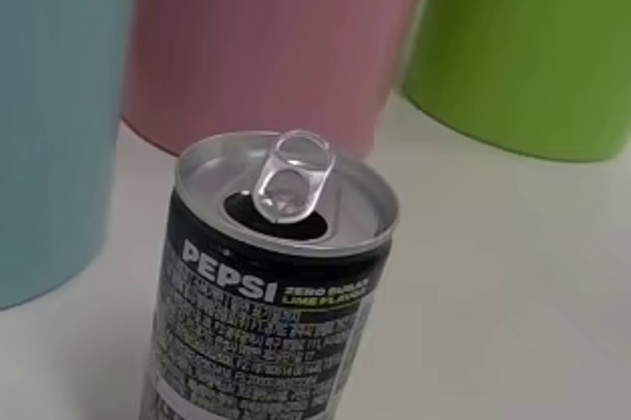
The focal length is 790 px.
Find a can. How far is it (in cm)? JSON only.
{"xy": [268, 276], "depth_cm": 16.6}
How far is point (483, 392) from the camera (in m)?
0.291
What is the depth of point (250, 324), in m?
0.173
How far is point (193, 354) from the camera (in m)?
0.184
